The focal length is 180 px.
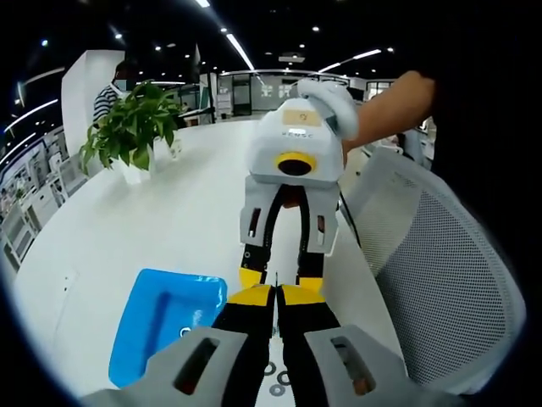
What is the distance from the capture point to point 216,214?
362 mm

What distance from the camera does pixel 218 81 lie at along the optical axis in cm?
493.1

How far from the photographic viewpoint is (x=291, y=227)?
1.082 feet

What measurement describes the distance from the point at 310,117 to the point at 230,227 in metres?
0.266

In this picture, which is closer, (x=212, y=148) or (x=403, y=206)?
(x=403, y=206)

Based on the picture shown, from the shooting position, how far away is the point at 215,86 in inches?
198.38

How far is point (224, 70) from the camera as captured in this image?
4.666 metres

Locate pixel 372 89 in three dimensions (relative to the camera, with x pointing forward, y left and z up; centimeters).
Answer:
(471.1, -349.3, 409.8)

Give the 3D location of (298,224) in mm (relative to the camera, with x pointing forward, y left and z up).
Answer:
(337, -46, -38)

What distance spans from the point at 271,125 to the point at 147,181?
1.970 feet

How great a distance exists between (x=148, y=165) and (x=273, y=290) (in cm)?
53.1

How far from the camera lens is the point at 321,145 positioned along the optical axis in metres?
0.104

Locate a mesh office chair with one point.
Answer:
(439, 279)

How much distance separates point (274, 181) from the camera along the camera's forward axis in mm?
159

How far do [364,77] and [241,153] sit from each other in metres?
6.702

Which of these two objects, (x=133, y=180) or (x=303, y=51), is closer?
(x=133, y=180)

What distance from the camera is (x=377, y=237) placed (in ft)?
0.956

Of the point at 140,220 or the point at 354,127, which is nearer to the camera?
the point at 354,127
